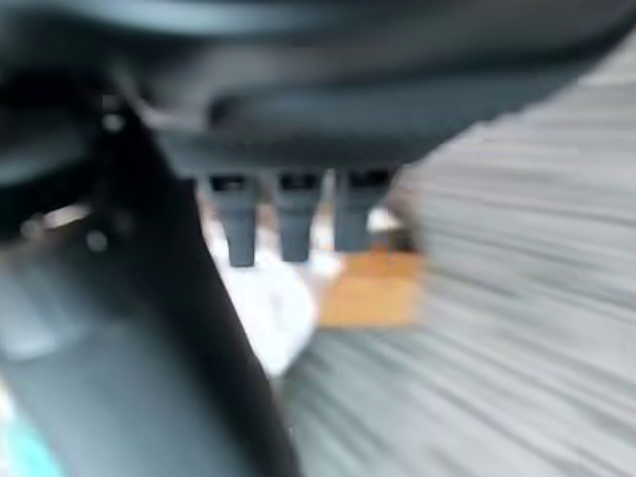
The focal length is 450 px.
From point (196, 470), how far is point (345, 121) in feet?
0.18

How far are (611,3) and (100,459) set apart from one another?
3.25 inches

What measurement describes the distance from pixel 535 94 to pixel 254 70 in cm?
3.8

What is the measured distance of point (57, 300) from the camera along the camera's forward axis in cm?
4.8

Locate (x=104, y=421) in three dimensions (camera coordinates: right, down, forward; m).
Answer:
(-0.027, 0.023, 0.054)

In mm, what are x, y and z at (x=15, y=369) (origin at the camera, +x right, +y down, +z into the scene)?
(-37, 16, 51)

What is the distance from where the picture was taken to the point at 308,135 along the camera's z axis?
79 mm

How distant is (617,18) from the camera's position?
5.6 cm

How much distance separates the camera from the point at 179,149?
9.7 cm

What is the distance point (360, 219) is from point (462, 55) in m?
0.11

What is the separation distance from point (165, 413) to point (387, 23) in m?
0.05

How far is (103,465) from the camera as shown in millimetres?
57

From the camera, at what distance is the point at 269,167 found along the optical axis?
0.11 metres

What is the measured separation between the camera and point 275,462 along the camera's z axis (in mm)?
67

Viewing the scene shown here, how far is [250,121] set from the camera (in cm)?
7.0

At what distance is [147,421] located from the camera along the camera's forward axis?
0.06 m

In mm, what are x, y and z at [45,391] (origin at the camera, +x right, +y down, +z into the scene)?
(-34, 19, 52)
